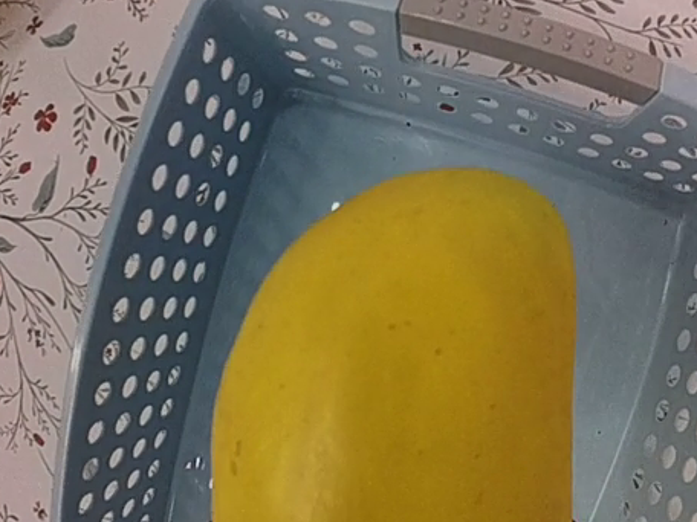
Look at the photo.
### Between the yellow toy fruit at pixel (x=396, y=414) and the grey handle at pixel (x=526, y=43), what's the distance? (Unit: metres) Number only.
0.115

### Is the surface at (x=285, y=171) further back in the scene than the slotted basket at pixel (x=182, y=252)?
yep

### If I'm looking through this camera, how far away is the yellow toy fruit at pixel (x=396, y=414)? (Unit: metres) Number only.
0.060

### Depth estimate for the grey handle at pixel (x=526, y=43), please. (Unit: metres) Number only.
0.131

